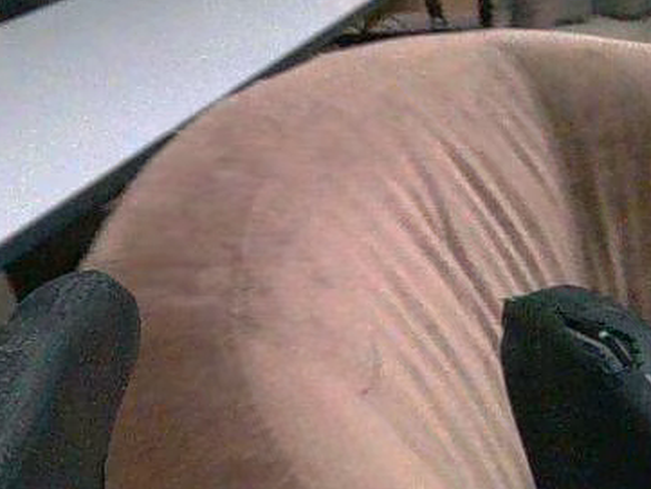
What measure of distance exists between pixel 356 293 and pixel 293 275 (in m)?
0.051

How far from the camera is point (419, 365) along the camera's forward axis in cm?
48.2

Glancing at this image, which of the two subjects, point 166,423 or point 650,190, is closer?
point 166,423

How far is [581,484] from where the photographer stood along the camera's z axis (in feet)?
0.269

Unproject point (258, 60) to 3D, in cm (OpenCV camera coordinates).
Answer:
(-6.5, -17.6, 71.4)

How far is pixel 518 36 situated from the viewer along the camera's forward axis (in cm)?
75.7

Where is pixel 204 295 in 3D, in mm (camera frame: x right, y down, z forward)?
(-64, 27, 387)

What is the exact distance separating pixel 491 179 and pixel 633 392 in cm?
59.3

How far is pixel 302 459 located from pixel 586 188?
0.498 metres

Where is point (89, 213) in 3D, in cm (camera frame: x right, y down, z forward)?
(-16.8, -2.1, 51.3)

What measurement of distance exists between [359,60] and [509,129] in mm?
148

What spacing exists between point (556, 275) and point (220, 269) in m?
0.390

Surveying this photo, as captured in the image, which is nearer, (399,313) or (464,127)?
(399,313)

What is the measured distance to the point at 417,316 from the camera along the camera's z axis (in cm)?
50.9

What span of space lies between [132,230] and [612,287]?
19.80 inches

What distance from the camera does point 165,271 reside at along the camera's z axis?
15.78 inches

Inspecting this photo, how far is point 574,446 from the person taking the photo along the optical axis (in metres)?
0.083

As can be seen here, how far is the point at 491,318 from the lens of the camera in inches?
23.48

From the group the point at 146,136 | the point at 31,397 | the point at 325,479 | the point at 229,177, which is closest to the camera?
the point at 31,397

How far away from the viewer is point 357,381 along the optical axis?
0.411 meters

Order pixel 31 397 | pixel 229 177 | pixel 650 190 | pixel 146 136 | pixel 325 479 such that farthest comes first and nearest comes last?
1. pixel 650 190
2. pixel 146 136
3. pixel 229 177
4. pixel 325 479
5. pixel 31 397

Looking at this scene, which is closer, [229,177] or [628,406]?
[628,406]

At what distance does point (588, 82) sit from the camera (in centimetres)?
72.4
